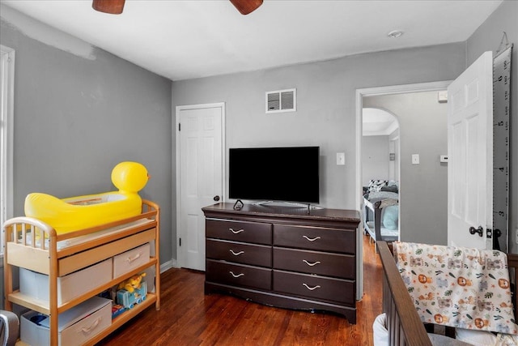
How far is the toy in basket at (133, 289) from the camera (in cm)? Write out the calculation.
Opposite edges: (132, 277), (132, 308)
True size ≈ 26.1 cm
Apparent size = 308 - 277 = 31 px
Focal length ≈ 260 px
Distance = focal length * true size / apparent size = 260 * 26.1 / 31 = 218.9 cm
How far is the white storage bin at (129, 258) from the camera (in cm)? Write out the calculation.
Opposite edges: (112, 268), (150, 250)
True size ≈ 33.9 cm
Apparent size = sqrt((150 - 112)^2 + (268 - 250)^2) = 42 px
Distance = focal length * true size / apparent size = 260 * 33.9 / 42 = 209.9 cm
